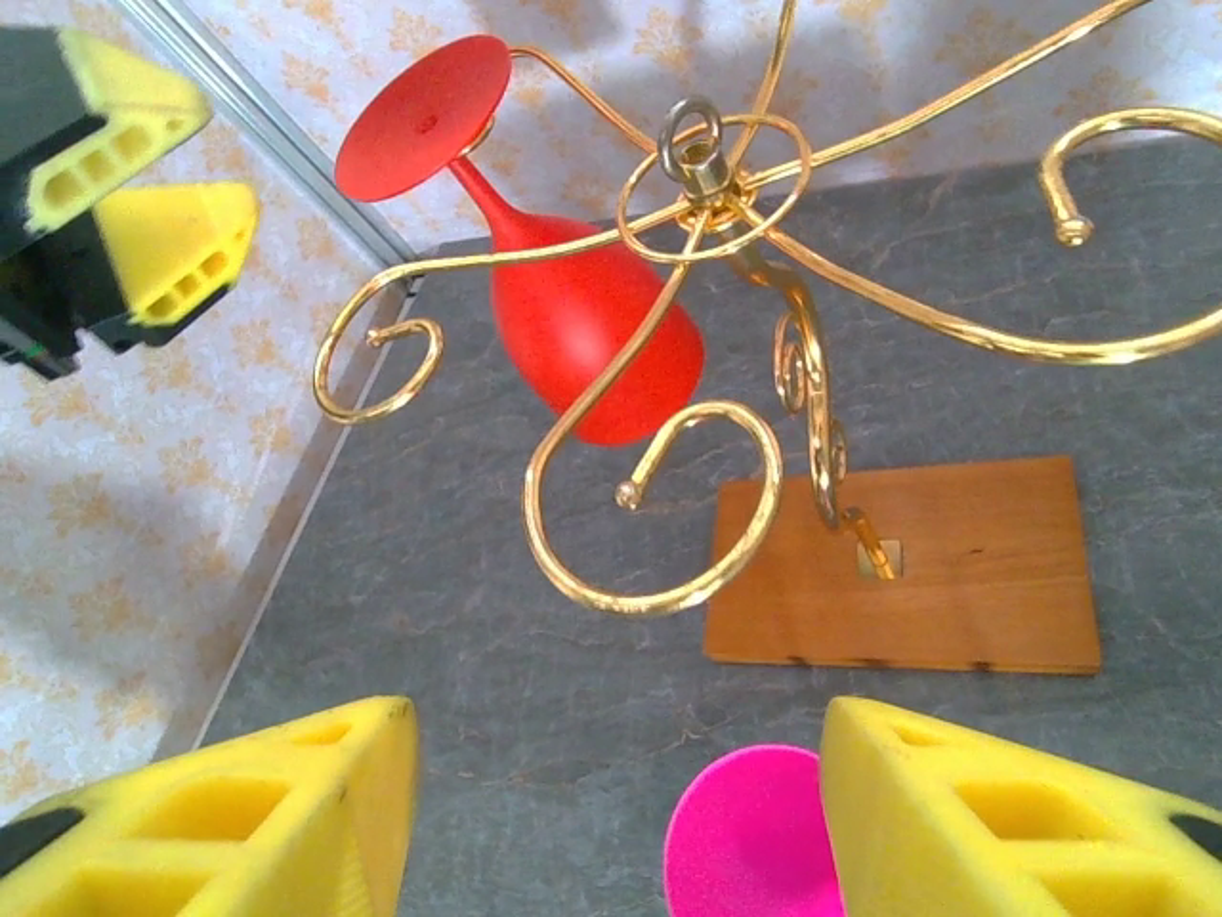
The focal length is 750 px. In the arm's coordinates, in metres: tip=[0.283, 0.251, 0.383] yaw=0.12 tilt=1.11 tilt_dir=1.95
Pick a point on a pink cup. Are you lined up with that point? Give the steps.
Pink cup: pixel (749, 845)
Where the gripper would land, going straight down: (963, 897)
Offset right in the picture: about -0.067 m
Offset up in the picture: about 0.015 m
Picture right, in the arm's axes = (cos(yaw), sin(yaw)) = (cos(0.12), sin(0.12)) = (0.993, 0.120)
Picture up, in the arm's axes = (-sin(yaw), cos(yaw)) = (-0.120, 0.993)
Move = offset right * picture right + offset up * picture up = -0.067 * (0.993, 0.120) + 0.015 * (-0.120, 0.993) = (-0.068, 0.007) m
Goal = tip + move = (0.283, 0.251) + (-0.068, 0.007) = (0.215, 0.258) m
Length of the move = sqrt((-0.068)^2 + 0.007^2) = 0.068 m
Lined up (within 0.02 m)? 0.068 >= 0.02, so no
